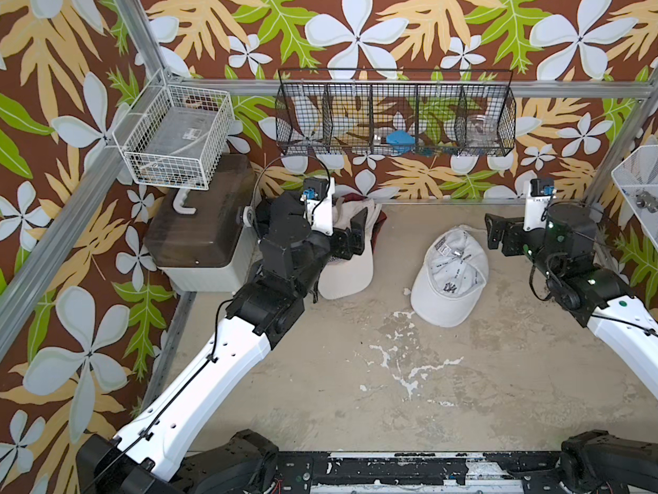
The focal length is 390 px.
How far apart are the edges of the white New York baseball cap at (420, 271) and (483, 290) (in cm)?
17.1
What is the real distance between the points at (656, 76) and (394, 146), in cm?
65.3
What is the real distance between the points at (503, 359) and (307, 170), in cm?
76.8
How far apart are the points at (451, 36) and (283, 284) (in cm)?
68.2
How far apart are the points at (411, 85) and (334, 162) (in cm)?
35.1
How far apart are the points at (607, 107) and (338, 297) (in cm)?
86.2
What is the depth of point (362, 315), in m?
0.985
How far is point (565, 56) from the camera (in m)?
0.907
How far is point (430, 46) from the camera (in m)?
0.890
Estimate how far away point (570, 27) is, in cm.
85.4
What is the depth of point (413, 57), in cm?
90.7
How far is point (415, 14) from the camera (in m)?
0.831
